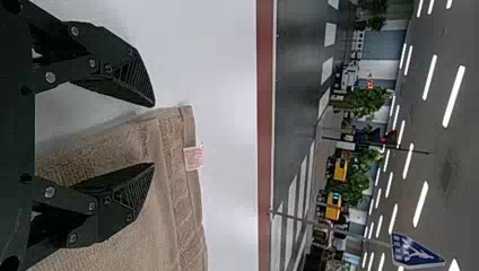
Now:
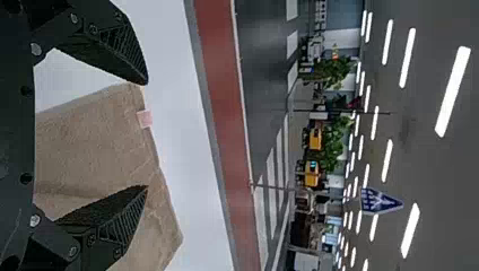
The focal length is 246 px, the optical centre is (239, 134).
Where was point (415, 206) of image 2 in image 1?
[454, 263]
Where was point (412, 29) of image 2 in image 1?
[461, 67]
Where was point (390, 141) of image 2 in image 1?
[425, 183]
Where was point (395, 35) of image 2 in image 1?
[439, 71]
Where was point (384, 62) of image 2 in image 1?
[424, 98]
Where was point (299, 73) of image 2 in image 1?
[330, 100]
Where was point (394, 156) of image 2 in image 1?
[429, 200]
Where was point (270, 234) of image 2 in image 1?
[284, 264]
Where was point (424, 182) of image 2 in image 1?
[468, 237]
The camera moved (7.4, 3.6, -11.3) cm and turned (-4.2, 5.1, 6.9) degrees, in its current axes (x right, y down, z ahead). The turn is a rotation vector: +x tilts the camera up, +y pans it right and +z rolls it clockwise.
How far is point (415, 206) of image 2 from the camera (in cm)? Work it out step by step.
Match in image 1: (454, 263)
Lens distortion: small
With the camera's turn undone = (454, 263) rotated by (4.2, -5.1, -6.9) degrees = (424, 210)
Shift in x = 424 - 415 = 9 px, too small to triangulate
Depth by eye: about 438.5 cm
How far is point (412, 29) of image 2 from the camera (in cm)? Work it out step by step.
Match in image 1: (461, 67)
Lens distortion: small
With the camera's turn undone = (461, 67) rotated by (4.2, -5.1, -6.9) degrees = (419, 29)
Shift in x = 419 - 412 = 7 px, too small to triangulate
Depth by eye: about 509.2 cm
